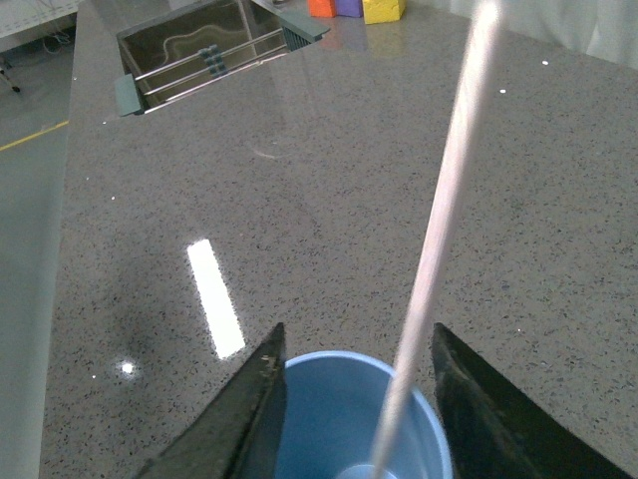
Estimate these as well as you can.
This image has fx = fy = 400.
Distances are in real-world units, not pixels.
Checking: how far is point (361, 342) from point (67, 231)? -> roughly 15.3 in
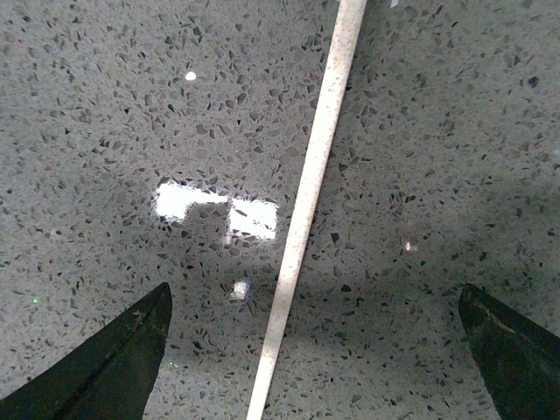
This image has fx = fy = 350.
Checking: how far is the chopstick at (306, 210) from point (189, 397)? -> roughly 3.2 in
